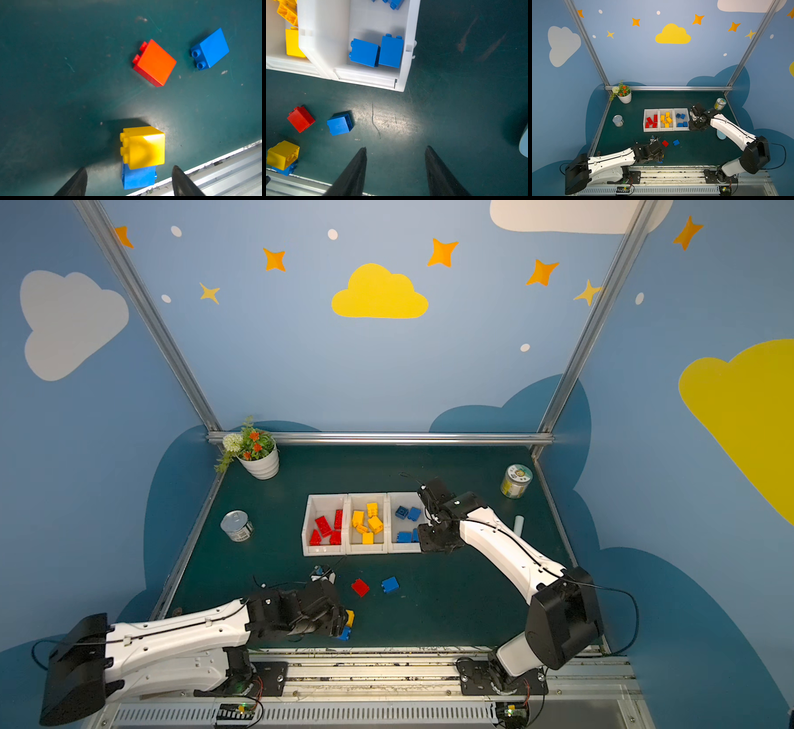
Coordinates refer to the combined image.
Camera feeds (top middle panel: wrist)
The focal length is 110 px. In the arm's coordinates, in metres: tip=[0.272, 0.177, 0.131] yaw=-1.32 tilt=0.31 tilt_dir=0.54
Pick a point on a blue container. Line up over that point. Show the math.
Blue container: pixel (370, 79)
Spot straight below the gripper: (397, 107)
Offset right in the image ≈ -0.041 m
Offset up in the image ≈ 0.054 m
Image right, in the arm's axes = (cos(yaw), sin(yaw)) = (cos(-1.32), sin(-1.32)) = (0.248, -0.969)
Image up, in the arm's axes = (-sin(yaw), cos(yaw)) = (0.969, 0.248)
Move = offset right × image right + offset up × image up = -0.041 × (0.248, -0.969) + 0.054 × (0.969, 0.248) = (0.042, 0.053) m
Target = tip + move = (0.272, 0.177) + (0.042, 0.053) = (0.314, 0.230) m
Distance to move = √(0.042² + 0.053²) = 0.068 m
Lined up before moving (within 0.02 m)? 0.068 ≥ 0.02, so no
